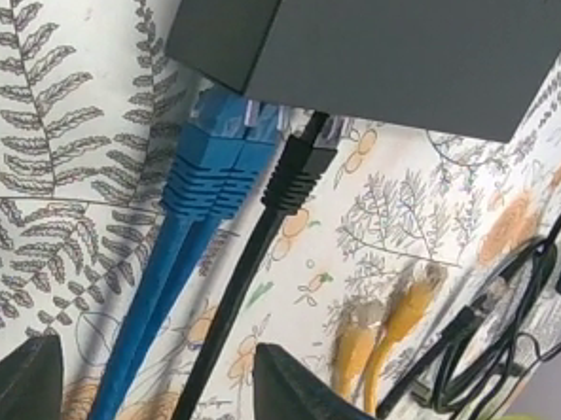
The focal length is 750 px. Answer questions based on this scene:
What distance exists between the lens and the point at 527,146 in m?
0.382

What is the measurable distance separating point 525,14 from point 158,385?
157 mm

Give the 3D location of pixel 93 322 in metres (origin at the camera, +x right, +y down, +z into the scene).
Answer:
(-0.049, 0.030, 0.192)

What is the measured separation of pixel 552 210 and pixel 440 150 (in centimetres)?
20.3

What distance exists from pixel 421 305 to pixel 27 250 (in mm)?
254

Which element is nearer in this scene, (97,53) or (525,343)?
(97,53)

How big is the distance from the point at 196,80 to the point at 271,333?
0.127 metres

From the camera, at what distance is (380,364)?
0.369m

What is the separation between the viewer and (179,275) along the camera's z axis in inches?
7.43

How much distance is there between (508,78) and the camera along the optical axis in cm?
24.9

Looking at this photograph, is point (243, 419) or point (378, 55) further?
point (243, 419)

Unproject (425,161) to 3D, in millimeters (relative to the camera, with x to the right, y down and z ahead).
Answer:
(54, -18, 300)

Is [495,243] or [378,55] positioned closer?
[378,55]

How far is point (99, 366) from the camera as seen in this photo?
204 millimetres

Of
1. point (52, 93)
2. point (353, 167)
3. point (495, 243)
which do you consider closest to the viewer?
point (52, 93)

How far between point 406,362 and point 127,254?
0.877 ft

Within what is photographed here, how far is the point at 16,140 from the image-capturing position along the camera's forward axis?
0.474 feet

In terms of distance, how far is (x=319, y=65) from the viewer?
166 mm

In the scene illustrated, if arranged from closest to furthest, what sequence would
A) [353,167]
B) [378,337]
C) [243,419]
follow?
[353,167] → [243,419] → [378,337]

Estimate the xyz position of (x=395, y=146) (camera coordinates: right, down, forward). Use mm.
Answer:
(39, -22, 274)

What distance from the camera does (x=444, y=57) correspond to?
209 millimetres

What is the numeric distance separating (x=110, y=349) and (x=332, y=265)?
0.107 meters

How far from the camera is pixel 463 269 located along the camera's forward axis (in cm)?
40.7
